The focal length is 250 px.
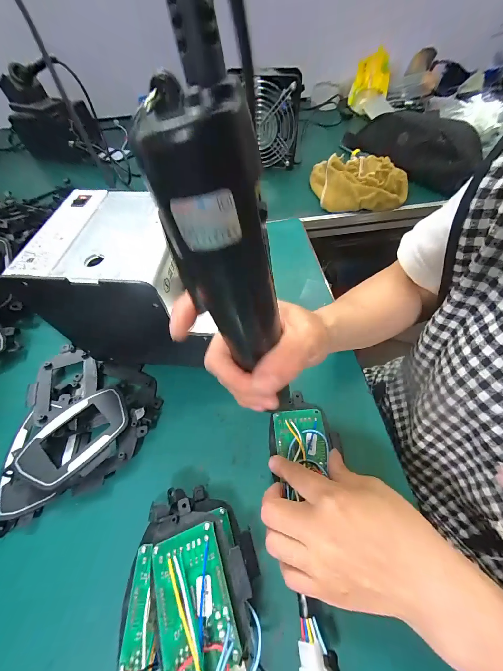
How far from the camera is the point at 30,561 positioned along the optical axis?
0.21 m

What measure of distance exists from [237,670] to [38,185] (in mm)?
945

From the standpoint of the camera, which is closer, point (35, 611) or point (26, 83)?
point (35, 611)

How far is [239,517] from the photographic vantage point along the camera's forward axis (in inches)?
8.62

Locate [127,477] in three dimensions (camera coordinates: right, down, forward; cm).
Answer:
(-11.8, 13.5, 23.6)

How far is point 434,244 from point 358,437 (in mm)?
198

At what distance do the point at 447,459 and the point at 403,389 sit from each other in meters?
0.09

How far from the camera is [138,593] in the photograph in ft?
0.63

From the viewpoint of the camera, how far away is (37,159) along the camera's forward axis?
658 millimetres

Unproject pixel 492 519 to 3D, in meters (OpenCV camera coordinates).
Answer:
(0.199, 0.152, 0.206)

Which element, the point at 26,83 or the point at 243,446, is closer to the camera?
the point at 243,446

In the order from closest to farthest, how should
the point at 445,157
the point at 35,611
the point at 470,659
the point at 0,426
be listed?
the point at 470,659
the point at 35,611
the point at 0,426
the point at 445,157

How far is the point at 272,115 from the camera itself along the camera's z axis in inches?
18.89

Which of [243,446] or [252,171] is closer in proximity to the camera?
[243,446]

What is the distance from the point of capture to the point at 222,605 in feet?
0.55

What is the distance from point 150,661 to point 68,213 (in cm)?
34.3

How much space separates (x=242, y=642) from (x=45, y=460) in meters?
0.21

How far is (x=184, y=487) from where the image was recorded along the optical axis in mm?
231

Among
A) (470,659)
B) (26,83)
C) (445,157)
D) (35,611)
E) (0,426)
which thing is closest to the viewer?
(470,659)

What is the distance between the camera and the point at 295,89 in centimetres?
43.9

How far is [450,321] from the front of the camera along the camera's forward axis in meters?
0.23

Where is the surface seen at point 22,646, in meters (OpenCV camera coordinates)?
(-0.171, 0.233, 0.187)

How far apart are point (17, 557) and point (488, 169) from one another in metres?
0.48
